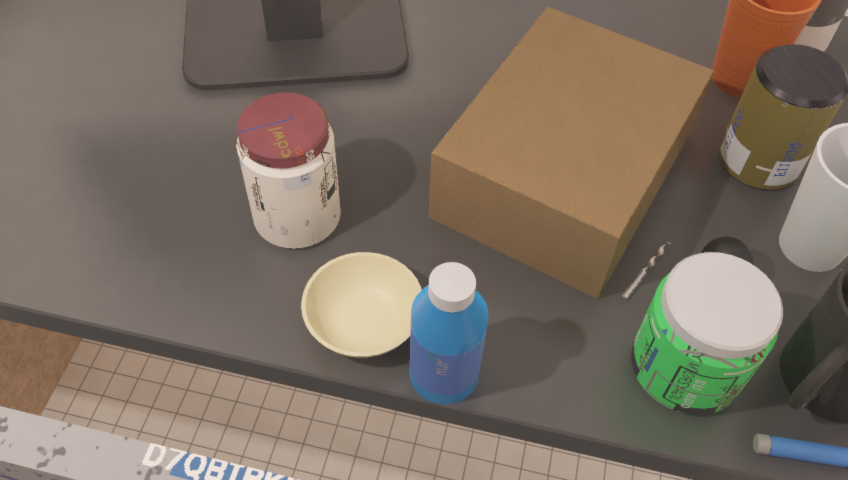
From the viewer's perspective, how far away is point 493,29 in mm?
877

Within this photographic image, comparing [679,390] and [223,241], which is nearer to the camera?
[679,390]

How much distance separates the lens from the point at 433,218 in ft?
2.39

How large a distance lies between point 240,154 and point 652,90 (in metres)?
0.34

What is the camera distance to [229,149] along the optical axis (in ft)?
2.53

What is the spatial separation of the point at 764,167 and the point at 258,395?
3.093 ft

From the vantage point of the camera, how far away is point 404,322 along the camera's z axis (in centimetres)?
65.7

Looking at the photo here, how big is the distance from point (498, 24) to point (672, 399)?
443mm

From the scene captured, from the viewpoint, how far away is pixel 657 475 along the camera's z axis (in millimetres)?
1348

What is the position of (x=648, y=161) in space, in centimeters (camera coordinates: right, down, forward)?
(17.5, -6.1, 66.2)

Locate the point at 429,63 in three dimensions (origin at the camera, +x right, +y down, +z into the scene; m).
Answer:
(0.005, -0.175, 0.845)

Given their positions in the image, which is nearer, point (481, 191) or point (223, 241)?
point (481, 191)

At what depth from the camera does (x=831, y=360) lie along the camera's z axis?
55.5 cm

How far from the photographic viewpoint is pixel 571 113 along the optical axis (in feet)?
2.27

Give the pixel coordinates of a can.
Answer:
(782, 115)

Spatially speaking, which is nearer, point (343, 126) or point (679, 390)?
point (679, 390)

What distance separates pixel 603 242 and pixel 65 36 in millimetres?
580

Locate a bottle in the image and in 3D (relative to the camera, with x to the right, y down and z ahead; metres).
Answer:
(447, 335), at (0.015, 0.062, 0.555)

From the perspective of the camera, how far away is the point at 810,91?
67.5 cm
